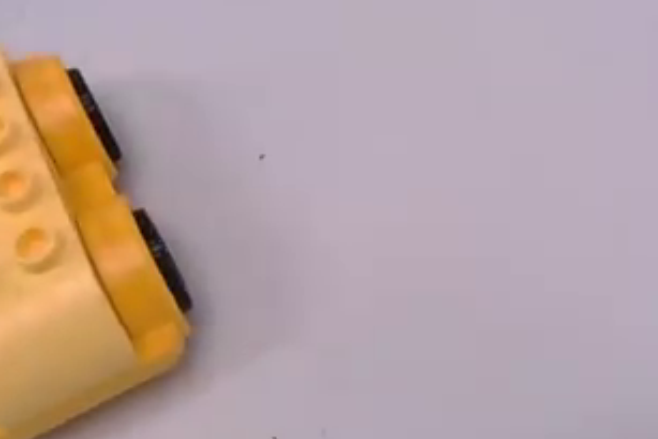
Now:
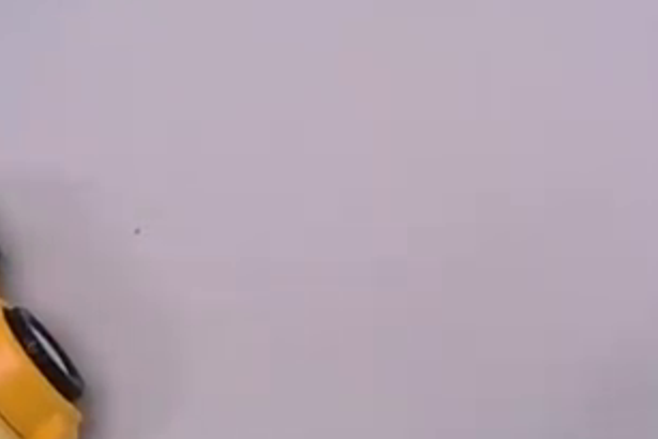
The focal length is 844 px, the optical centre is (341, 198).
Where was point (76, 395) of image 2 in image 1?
[187, 306]
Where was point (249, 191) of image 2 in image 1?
[380, 136]
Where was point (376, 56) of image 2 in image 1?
[527, 23]
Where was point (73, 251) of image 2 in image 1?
[195, 164]
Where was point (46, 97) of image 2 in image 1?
[184, 6]
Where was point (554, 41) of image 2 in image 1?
out of view
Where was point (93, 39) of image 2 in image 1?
out of view
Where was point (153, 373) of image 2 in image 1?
[260, 299]
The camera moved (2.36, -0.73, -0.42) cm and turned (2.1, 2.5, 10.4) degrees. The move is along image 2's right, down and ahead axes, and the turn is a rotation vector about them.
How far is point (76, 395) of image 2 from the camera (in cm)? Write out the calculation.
Same point in image 1: (187, 306)
Lens distortion: small
With the camera's turn undone = (187, 306) rotated by (-2.1, -2.5, -10.4) degrees = (173, 368)
Disparity in x = 173 - 76 = 97 px
Pixels from centre = 173 - 341 = -168 px
Depth = (focal length * move right - pixels from centre * move ahead) / disparity = (844 * 2.36 - (-168) * (-0.42)) / 97 = (1991.84 - 70.56) / 97 = 1921.28 / 97 = 19.8 cm
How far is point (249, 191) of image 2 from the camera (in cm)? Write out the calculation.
Same point in image 1: (380, 136)
Lens distortion: small
With the camera's turn undone = (380, 136) rotated by (-2.1, -2.5, -10.4) degrees = (334, 164)
Disparity in x = 334 - 249 = 85 px
Pixels from centre = 334 - 341 = -7 px
Depth = (focal length * move right - pixels from centre * move ahead) / disparity = (844 * 2.36 - (-7) * (-0.42)) / 85 = (1991.84 - 2.94) / 85 = 1988.9 / 85 = 23.4 cm
